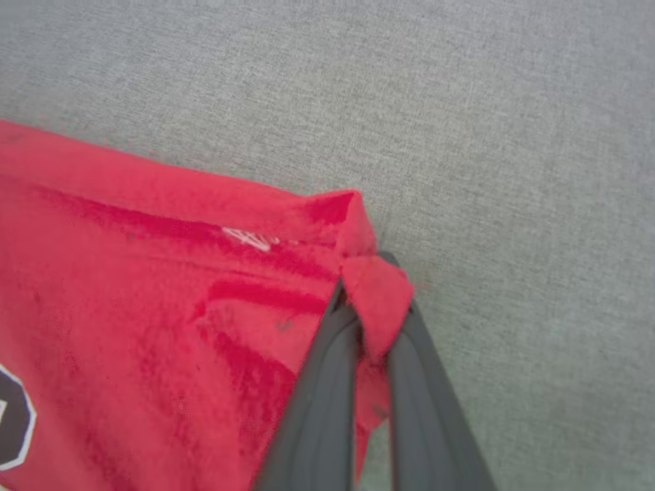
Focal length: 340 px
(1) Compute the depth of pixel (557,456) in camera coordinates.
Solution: 12.5 cm.
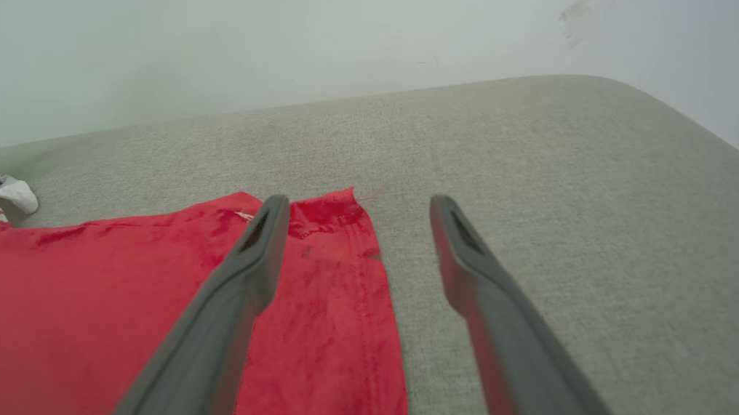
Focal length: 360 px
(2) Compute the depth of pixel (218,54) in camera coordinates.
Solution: 53.1 cm.
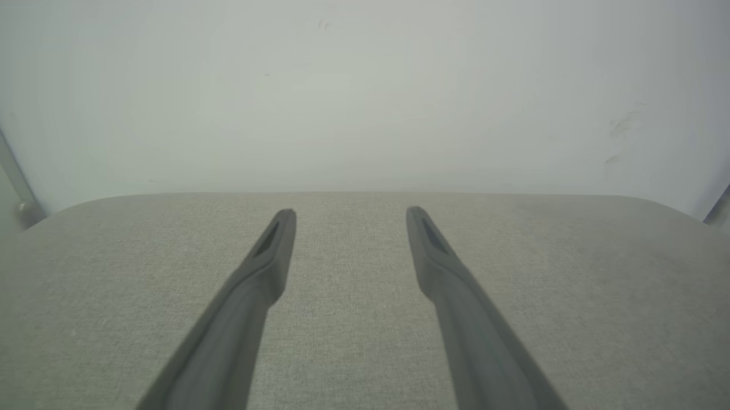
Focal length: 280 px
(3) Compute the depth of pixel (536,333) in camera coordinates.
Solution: 23.8 cm.
